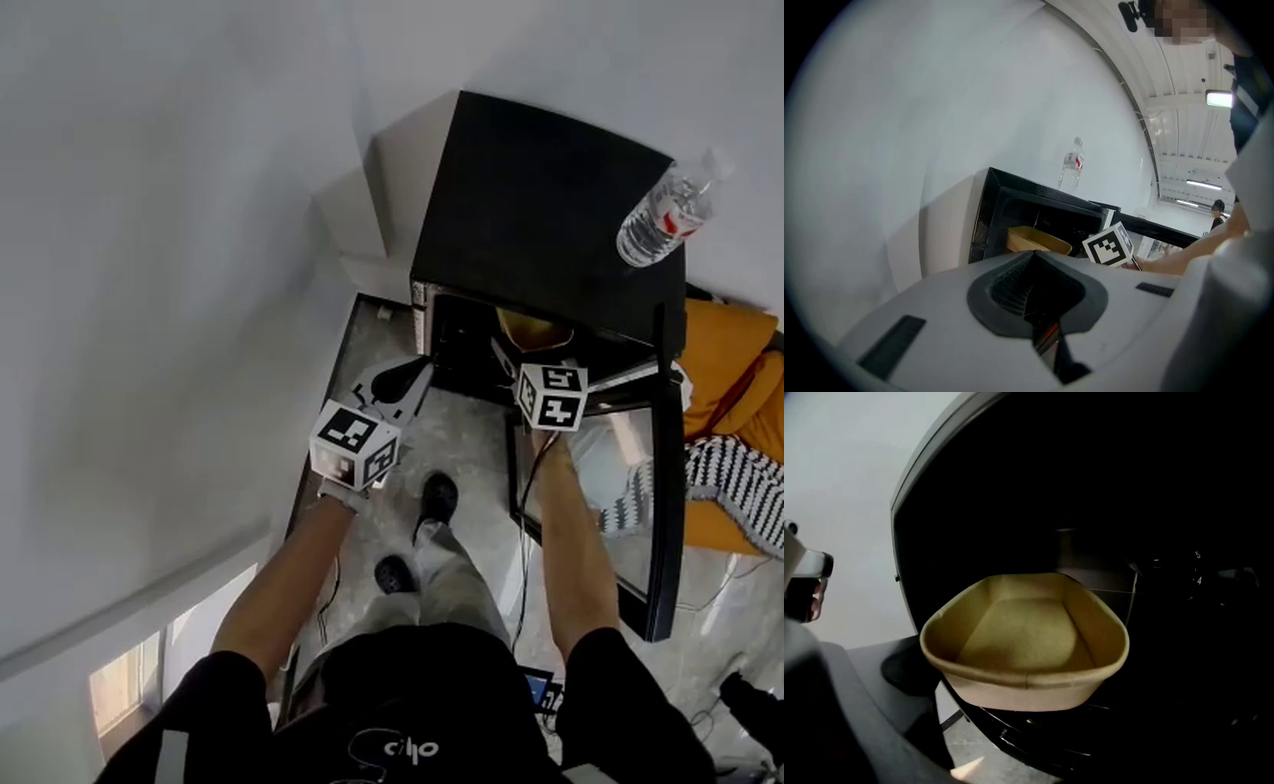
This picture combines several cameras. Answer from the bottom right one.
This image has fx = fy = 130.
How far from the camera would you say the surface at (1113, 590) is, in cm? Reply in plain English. Approximately 28.8 cm.
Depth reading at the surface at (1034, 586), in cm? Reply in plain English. About 18.2 cm from the camera.
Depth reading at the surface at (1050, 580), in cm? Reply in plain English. Approximately 17.4 cm.
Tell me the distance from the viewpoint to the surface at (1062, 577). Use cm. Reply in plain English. It's roughly 16.7 cm from the lens.
